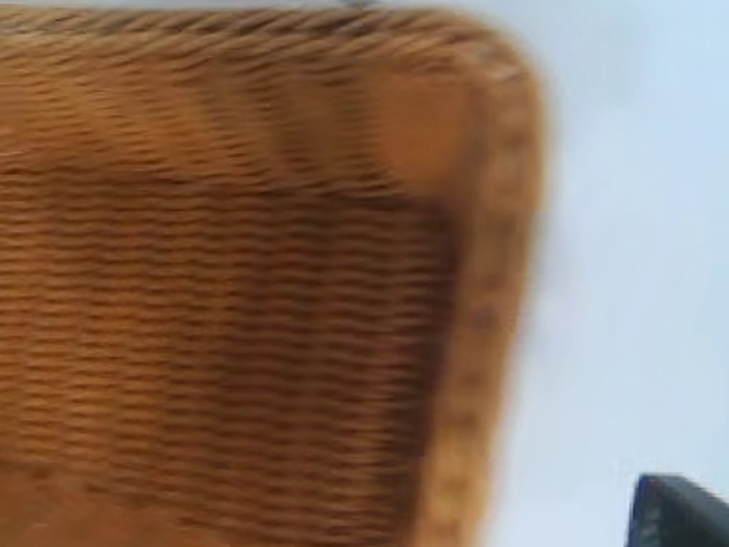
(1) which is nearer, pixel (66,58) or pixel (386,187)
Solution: pixel (66,58)
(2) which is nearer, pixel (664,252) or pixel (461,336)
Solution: pixel (461,336)
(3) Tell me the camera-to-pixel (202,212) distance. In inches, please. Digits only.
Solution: 13.7
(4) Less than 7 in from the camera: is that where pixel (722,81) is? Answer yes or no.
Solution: no
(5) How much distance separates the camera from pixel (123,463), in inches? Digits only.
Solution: 13.5
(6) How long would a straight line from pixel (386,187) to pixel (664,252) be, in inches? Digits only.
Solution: 3.4
